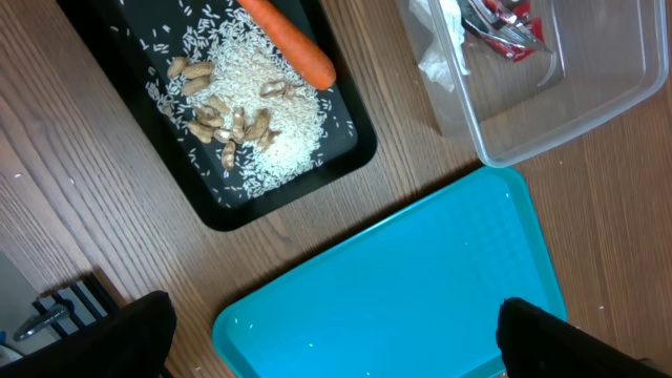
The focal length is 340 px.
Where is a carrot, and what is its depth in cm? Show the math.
Pixel: (309, 59)
Edge pixels: (279, 48), (298, 29)
Size in pixels = √((298 − 279)² + (48 − 29)²) = 27 px
Real size ≈ 2.3 cm
Distance = focal length × real size ÷ size in pixels = 340 × 2.3 ÷ 27 = 29.0 cm
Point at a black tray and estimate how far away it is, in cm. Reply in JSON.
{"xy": [227, 210], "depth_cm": 35.9}
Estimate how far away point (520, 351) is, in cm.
8.5
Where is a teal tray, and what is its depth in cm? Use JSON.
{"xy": [383, 310], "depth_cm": 43.2}
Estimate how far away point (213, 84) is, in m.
0.32
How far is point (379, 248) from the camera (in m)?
0.41
